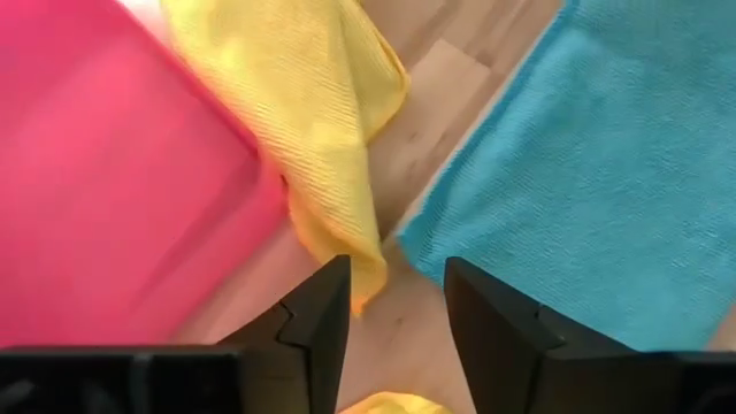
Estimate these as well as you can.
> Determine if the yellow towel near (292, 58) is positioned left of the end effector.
yep
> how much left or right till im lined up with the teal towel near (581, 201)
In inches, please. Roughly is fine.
It's 4 inches to the right.
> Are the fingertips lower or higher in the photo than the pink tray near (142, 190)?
In the photo, the fingertips appear lower than the pink tray near (142, 190).
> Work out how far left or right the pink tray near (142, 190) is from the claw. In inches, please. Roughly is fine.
6 inches to the left to line up with the pink tray.
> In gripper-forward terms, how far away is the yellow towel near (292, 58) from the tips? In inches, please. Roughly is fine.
About 3 inches, forward only.
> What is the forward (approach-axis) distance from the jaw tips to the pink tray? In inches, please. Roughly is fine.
Approx. 4 inches.
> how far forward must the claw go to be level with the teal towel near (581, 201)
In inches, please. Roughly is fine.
3 inches ahead.
